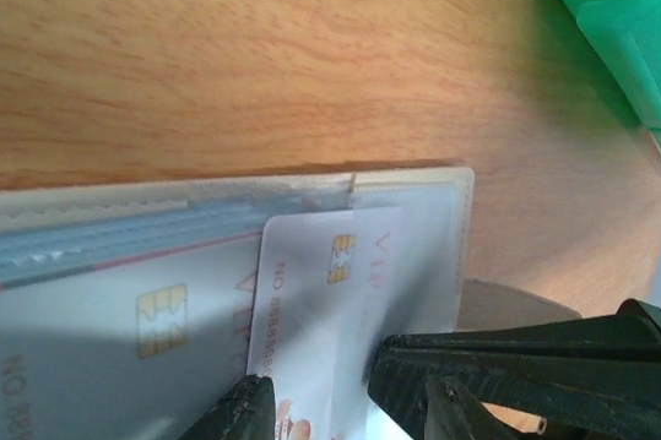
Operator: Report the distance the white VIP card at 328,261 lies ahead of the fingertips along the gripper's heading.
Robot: About 0.9in
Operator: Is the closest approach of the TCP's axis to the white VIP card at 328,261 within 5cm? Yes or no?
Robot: Yes
